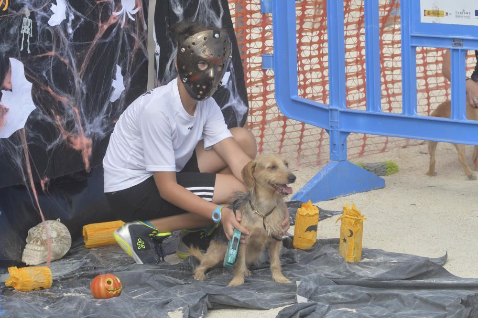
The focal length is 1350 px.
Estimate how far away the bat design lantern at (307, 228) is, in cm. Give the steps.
Endpoints: (309, 200), (303, 249)
True size ≈ 33.9 cm
Size in the image = √((309 - 303)² + (249 - 200)²) = 49 px
Depth = focal length · true size / size in the image = 1350 · 33.9 / 49 = 934.0 cm
